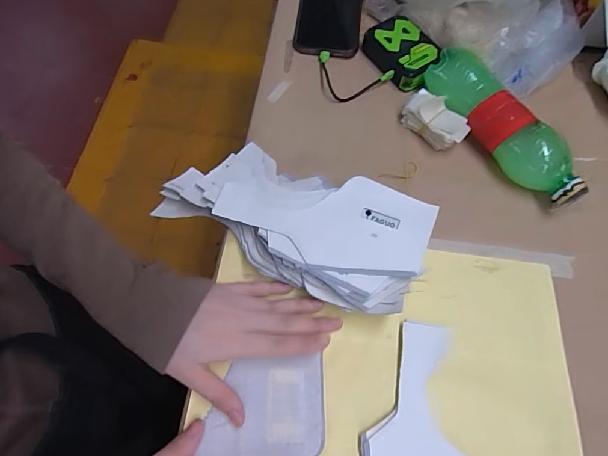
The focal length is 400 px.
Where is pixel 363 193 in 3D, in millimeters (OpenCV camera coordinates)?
(54, -32, 367)

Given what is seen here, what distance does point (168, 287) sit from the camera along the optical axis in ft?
1.053

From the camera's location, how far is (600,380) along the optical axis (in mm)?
346

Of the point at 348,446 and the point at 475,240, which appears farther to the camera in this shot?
the point at 475,240

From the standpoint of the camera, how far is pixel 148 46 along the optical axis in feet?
4.578

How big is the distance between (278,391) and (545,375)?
0.227 m

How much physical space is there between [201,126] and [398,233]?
110.5 centimetres

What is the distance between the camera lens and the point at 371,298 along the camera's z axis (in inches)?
13.08

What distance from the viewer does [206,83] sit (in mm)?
1353

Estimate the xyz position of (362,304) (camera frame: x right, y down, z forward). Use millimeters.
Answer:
(49, 63, 332)

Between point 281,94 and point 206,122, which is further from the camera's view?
point 206,122

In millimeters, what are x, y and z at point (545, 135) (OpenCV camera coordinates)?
(232, -89, 385)

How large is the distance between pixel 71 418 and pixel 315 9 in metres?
0.606

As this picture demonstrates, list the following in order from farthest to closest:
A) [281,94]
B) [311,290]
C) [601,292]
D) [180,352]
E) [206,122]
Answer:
[206,122] → [281,94] → [601,292] → [311,290] → [180,352]

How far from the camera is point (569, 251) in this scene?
1.301 feet

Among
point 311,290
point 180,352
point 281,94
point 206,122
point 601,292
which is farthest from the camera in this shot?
point 206,122

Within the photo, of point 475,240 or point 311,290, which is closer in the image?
point 311,290

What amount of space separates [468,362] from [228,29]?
65.83 inches

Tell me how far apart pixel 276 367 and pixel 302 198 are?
149 millimetres

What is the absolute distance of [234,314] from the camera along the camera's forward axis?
0.323 m

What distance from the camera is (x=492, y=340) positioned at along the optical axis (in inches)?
13.91

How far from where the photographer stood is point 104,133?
4.161 feet

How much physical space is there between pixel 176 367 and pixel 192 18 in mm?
1732
